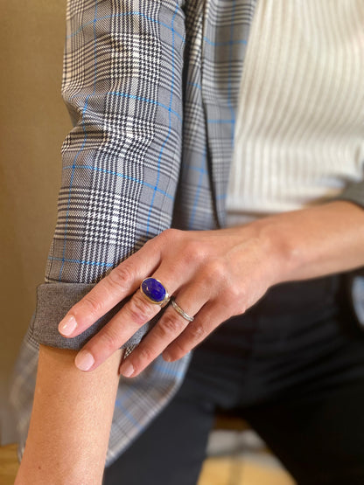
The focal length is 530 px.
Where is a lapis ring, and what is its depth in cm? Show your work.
Location: (154, 291)
Endpoints: (143, 280), (167, 302)
Size in pixels = √((167 - 143)² + (302 - 280)²) = 33 px
True size ≈ 2.5 cm
Depth = focal length · true size / size in pixels = 530 · 2.5 / 33 = 40.2 cm
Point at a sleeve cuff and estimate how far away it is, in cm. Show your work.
Location: (59, 308)
Endpoints: (36, 308), (147, 332)
Size in pixels = √((147 - 36)² + (332 - 308)²) = 114 px
True size ≈ 8.8 cm
Depth = focal length · true size / size in pixels = 530 · 8.8 / 114 = 40.9 cm
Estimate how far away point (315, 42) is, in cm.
53.3
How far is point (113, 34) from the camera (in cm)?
43.1
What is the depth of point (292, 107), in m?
0.548
